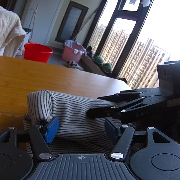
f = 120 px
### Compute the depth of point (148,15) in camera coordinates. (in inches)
about 49.2 inches

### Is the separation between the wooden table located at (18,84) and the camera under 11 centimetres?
no

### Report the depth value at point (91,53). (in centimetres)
about 232.0 centimetres

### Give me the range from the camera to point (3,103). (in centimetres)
about 18.5 centimetres

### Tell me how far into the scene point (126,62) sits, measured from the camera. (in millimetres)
about 1560 millimetres

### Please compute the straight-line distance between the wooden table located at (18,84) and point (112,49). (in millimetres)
about 1836 millimetres

